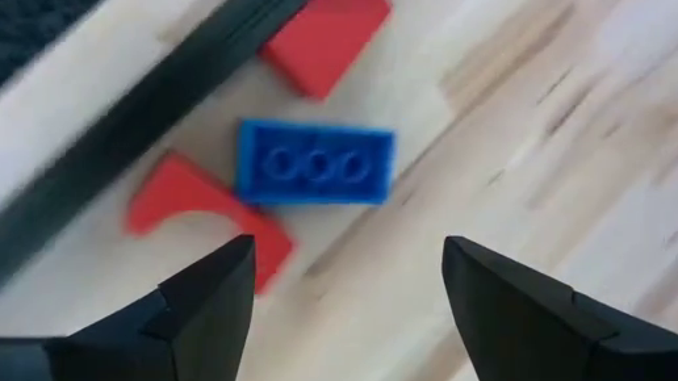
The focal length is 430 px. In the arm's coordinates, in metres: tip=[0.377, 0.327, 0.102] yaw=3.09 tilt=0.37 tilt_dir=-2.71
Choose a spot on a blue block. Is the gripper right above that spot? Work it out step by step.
Blue block: at (316, 163)
Where the gripper would land: (285, 199)
Error right in the picture ≈ 0.015 m
Error up in the picture ≈ 0.013 m
Picture right, in the arm's axes = (cos(yaw), sin(yaw)) = (cos(3.09), sin(3.09)) = (-0.999, 0.052)
Picture up, in the arm's axes = (-sin(yaw), cos(yaw)) = (-0.052, -0.999)
Move = error right × picture right + error up × picture up = 0.015 × (-0.999, 0.052) + 0.013 × (-0.052, -0.999) = (-0.016, -0.012) m
New position = tip + move = (0.377, 0.327) + (-0.016, -0.012) = (0.361, 0.315) m
Length of the move = √((-0.016)² + (-0.012)²) = 0.02000 m
Lined up (within 0.02 m)? 0.02000 ≥ 0.02, so no
